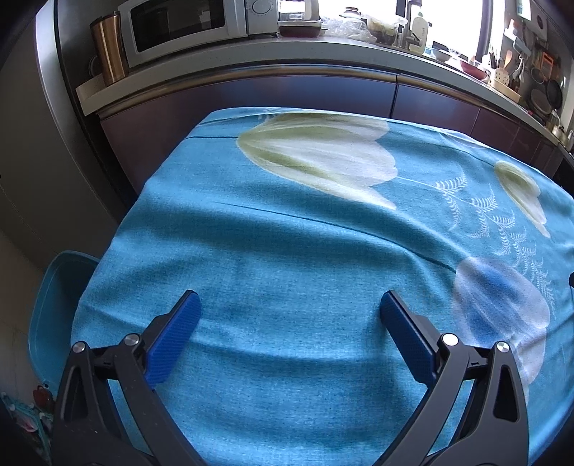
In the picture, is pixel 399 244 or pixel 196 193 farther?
pixel 196 193

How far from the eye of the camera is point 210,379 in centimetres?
8.6

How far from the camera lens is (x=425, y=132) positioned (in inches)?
8.25

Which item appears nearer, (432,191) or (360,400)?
(360,400)

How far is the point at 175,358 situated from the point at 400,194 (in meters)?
0.186

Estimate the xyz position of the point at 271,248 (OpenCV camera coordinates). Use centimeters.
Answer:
(-1.1, 1.0, 13.0)

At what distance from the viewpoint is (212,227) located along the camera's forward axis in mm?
136

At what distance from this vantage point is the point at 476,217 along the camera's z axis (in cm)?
14.8

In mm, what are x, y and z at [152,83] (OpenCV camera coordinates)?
(-283, -306, 313)

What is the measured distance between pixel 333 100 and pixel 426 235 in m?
0.406

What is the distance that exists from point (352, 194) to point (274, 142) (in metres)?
0.097

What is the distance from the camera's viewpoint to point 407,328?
0.079 metres

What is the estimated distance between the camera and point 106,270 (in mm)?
113

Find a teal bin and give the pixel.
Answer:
(53, 305)

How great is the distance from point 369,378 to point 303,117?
24.3 cm

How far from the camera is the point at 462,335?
0.304 feet

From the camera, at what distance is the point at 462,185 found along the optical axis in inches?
6.76
